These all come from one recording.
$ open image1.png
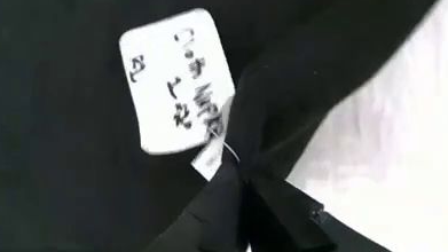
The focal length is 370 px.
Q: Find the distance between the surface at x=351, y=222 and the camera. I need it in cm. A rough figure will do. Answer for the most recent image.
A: 15 centimeters
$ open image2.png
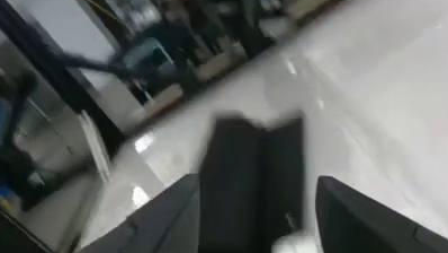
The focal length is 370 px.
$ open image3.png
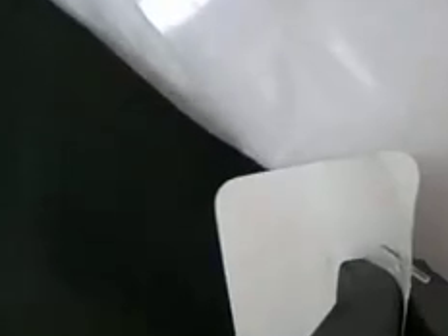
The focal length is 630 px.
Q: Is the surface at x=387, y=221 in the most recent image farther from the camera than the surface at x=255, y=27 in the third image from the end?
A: No
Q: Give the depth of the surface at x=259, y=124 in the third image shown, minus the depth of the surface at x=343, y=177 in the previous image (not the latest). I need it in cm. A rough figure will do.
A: -20 centimeters
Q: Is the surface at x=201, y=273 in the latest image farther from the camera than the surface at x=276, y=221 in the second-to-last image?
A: No
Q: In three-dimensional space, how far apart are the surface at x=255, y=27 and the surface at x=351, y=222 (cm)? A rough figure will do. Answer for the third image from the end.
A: 9 centimeters
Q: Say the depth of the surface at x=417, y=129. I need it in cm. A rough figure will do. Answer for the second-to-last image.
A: 32 centimeters
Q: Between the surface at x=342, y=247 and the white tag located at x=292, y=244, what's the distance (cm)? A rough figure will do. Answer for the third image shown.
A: 1 centimeter
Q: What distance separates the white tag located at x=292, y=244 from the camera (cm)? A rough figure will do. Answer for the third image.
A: 13 centimeters
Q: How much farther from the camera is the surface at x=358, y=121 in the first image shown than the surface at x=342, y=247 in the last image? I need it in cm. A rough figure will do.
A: 3 centimeters
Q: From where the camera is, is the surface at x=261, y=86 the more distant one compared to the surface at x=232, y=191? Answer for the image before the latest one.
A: Yes
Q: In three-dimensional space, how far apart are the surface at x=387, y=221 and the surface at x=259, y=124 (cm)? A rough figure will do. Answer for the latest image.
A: 3 centimeters
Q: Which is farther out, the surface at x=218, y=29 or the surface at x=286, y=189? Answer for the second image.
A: The surface at x=218, y=29
